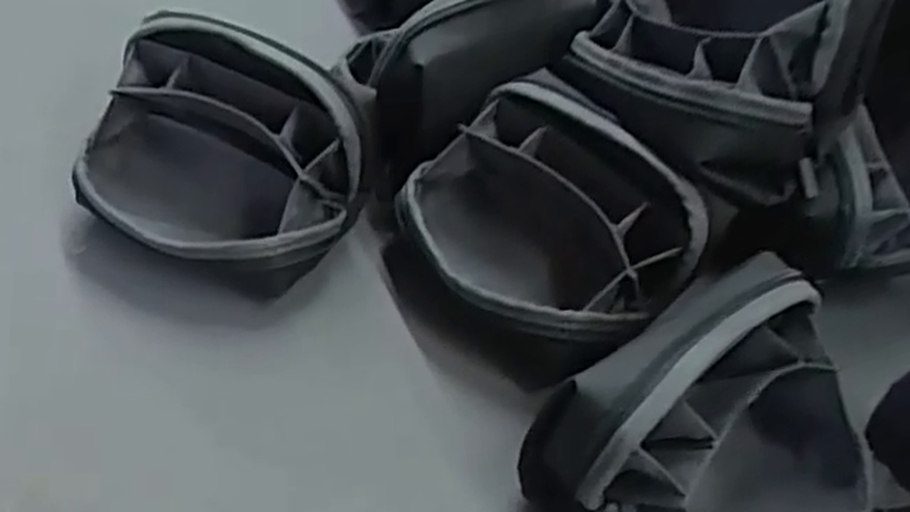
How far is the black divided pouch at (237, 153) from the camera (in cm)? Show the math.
Endpoints: (107, 101), (361, 211)
True span ~ 17.1 cm
Span in pixels = sqrt((361 - 107)**2 + (211 - 101)**2) = 277 px
Focal length ~ 870 px
Distance from the camera = focal length * true span / span in pixels = 870 * 17.1 / 277 = 53.7 cm
